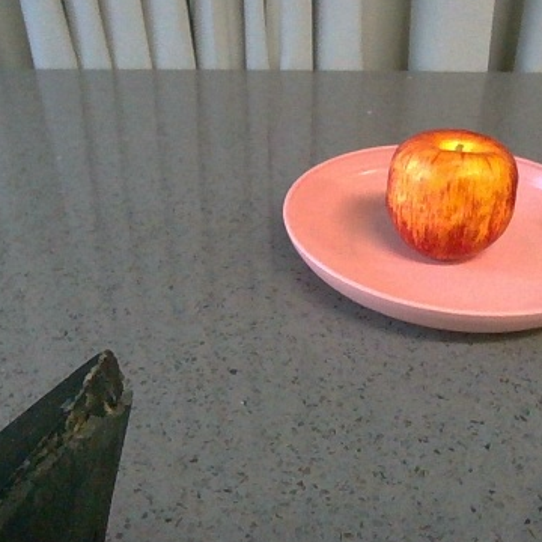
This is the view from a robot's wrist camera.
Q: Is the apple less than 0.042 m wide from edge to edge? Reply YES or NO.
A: NO
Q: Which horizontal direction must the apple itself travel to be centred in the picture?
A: left
